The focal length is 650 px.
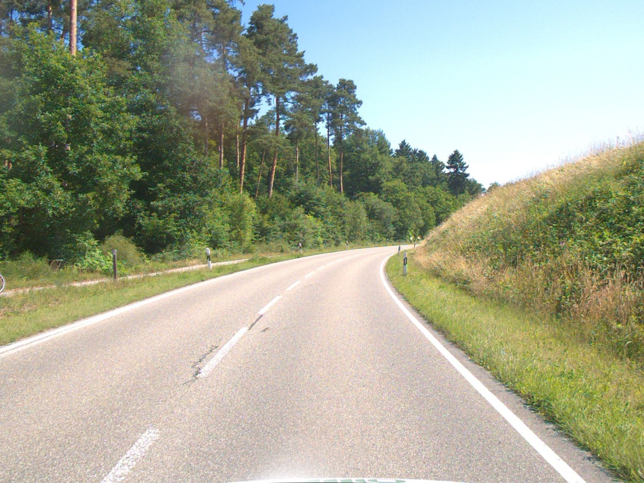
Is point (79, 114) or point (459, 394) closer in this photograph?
point (459, 394)

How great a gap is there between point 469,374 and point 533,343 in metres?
2.17

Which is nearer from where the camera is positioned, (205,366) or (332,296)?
(205,366)

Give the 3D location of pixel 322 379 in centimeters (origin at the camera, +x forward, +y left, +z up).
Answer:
(703, 0, -142)

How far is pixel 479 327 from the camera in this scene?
32.2 ft

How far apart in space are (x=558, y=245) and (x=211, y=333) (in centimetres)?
943

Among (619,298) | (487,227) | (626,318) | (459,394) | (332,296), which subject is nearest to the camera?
(459,394)

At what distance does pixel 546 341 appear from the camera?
30.9ft

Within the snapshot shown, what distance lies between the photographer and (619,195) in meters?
15.4

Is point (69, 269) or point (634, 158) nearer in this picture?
point (634, 158)

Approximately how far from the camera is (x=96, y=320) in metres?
11.3

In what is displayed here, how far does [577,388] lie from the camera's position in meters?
5.83

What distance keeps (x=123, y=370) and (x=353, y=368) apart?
260 centimetres

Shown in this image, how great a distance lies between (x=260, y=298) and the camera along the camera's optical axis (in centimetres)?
1586

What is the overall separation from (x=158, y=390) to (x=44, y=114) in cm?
2610

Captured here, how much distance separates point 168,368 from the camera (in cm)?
749

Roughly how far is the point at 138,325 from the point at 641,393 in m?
7.65

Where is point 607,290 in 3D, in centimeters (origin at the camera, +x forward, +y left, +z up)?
(1073, -471, -76)

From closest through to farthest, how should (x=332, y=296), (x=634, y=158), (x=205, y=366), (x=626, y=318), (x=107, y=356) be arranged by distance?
1. (x=205, y=366)
2. (x=107, y=356)
3. (x=626, y=318)
4. (x=332, y=296)
5. (x=634, y=158)

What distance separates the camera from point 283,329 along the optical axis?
35.1 feet

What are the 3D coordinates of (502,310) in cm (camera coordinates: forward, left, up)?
(1277, -354, -130)

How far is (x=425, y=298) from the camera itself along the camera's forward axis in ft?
49.3

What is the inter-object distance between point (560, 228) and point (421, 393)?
1192 cm
